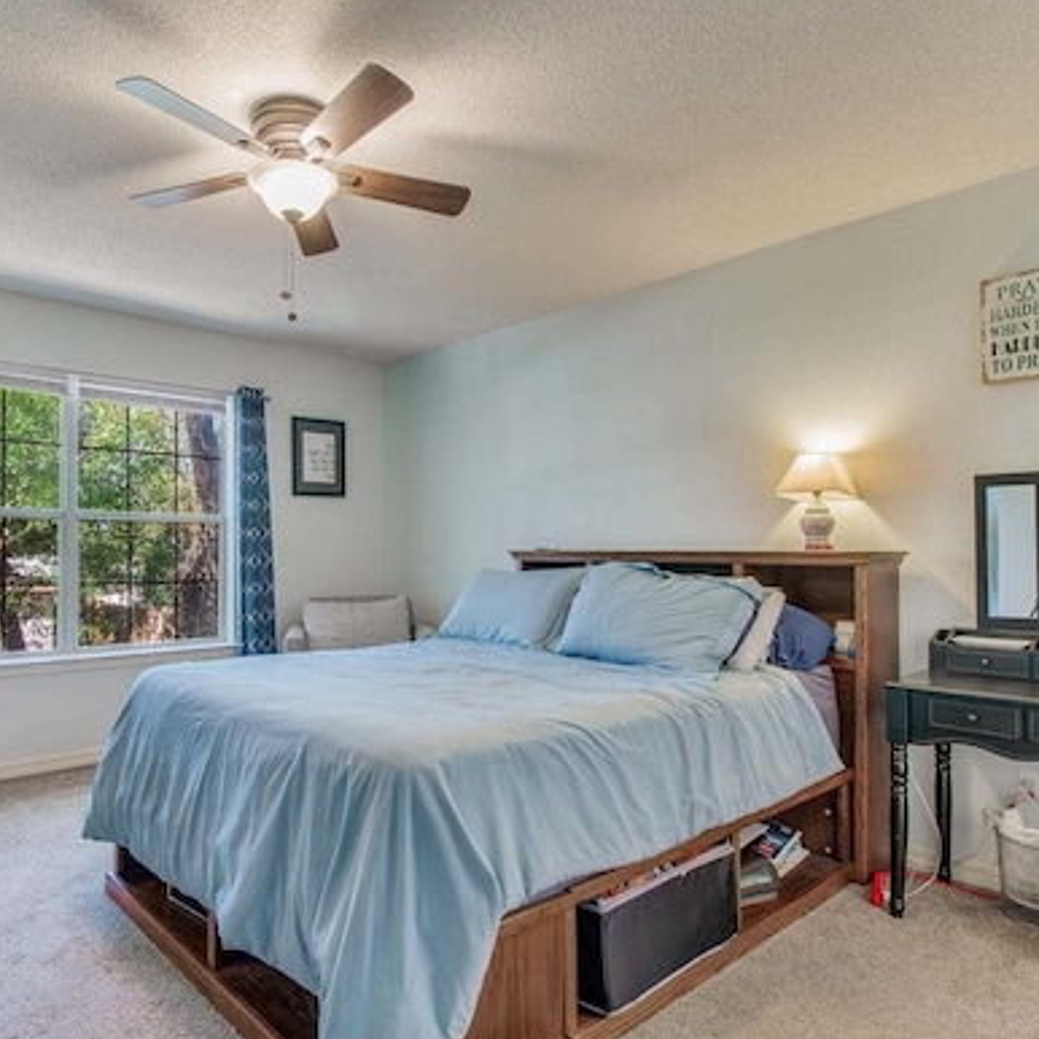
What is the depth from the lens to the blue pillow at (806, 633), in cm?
286.1
